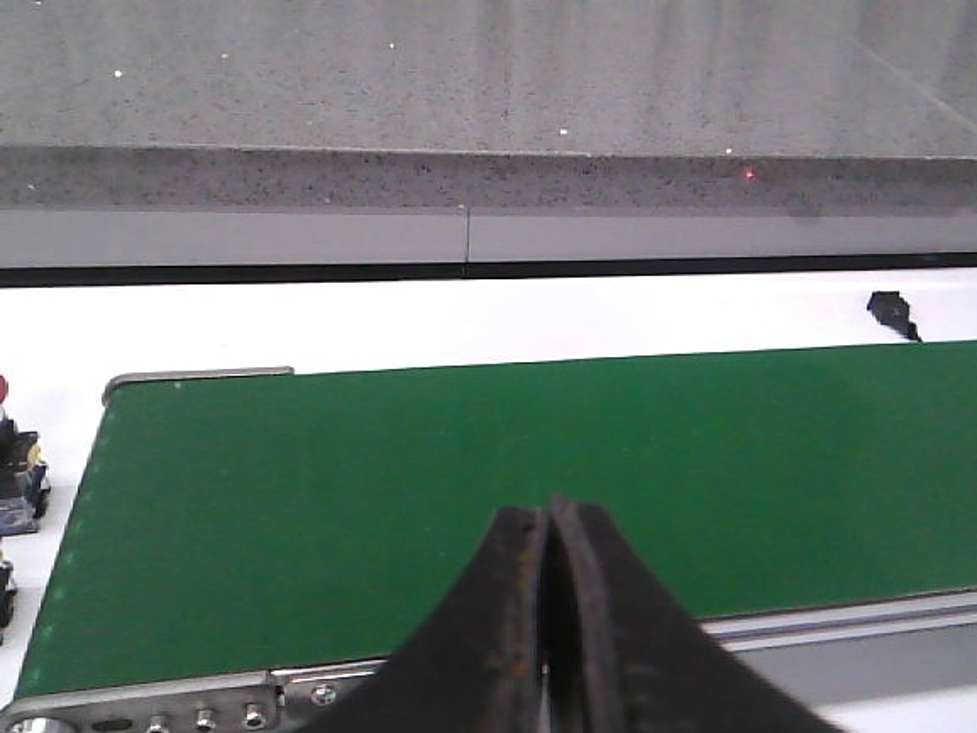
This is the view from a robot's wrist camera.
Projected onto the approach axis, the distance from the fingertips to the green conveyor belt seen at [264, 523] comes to 0.18m.
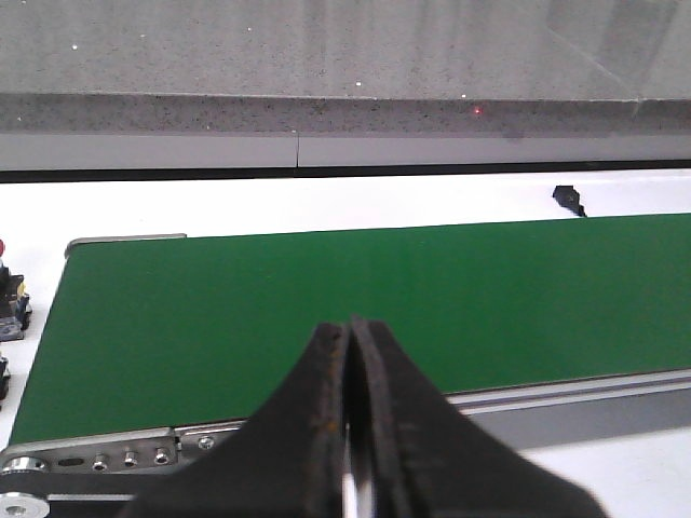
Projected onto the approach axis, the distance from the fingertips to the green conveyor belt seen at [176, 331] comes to 0.19m.
